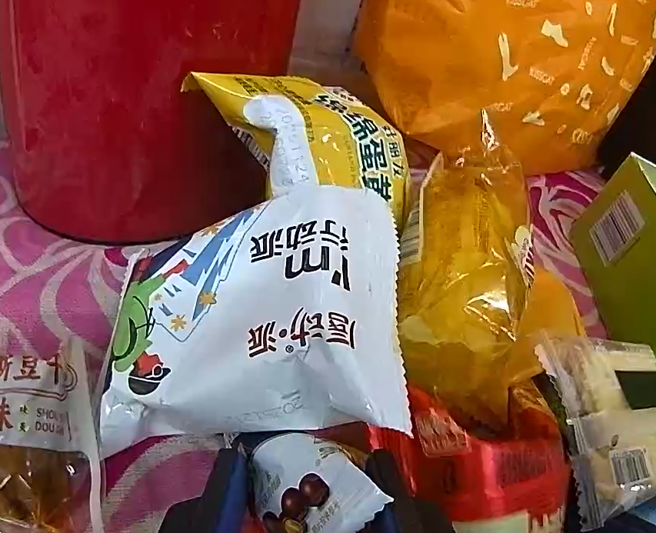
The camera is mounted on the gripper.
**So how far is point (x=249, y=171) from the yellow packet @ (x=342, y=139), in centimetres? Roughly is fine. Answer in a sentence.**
A straight line from point (x=249, y=171) to the yellow packet @ (x=342, y=139) would be 5 cm long.

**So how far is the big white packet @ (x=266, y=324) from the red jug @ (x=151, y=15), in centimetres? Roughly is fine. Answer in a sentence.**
A straight line from the big white packet @ (x=266, y=324) to the red jug @ (x=151, y=15) would be 11 cm long.

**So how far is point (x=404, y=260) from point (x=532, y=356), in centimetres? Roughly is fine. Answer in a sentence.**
A straight line from point (x=404, y=260) to point (x=532, y=356) would be 6 cm long.

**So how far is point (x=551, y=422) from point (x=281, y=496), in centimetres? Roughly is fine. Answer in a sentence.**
A straight line from point (x=551, y=422) to point (x=281, y=496) would be 9 cm long.

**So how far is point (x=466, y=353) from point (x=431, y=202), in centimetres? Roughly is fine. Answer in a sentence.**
A straight line from point (x=466, y=353) to point (x=431, y=202) would be 5 cm long.

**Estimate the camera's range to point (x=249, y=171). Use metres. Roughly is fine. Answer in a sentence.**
Point (x=249, y=171) has a depth from the camera of 0.19 m.

